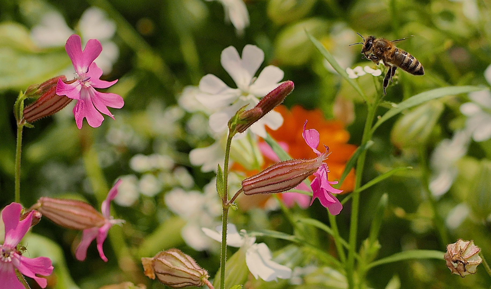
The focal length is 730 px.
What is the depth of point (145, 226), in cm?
22.7
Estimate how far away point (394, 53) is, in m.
0.158
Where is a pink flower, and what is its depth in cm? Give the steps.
Position in the image: (88, 84)
Opposite edges: (76, 34), (98, 126)
Apparent size = √((98 − 76)² + (126 − 34)²) = 95 px
Actual size ≈ 1.7 cm
Depth = focal length × actual size / apparent size = 730 × 1.7 / 95 = 13.1 cm
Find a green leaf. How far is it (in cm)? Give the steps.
Position in the image: (424, 99)
Opposite edges: (372, 128), (482, 86)
Apparent size = √((482 − 372)² + (128 − 86)²) = 118 px
Actual size ≈ 2.4 cm
Depth = focal length × actual size / apparent size = 730 × 2.4 / 118 = 14.8 cm
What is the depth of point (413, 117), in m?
0.187
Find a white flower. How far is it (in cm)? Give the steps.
Position in the image: (243, 90)
Opposite edges: (219, 132), (259, 49)
Apparent size = √((259 − 219)² + (132 − 49)²) = 92 px
Actual size ≈ 2.1 cm
Depth = focal length × actual size / apparent size = 730 × 2.1 / 92 = 16.7 cm
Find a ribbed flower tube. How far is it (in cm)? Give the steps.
Position in the image: (281, 176)
Opposite edges: (243, 189), (321, 161)
Apparent size = √((321 − 243)² + (189 − 161)²) = 83 px
Actual size ≈ 1.5 cm
Depth = focal length × actual size / apparent size = 730 × 1.5 / 83 = 13.2 cm
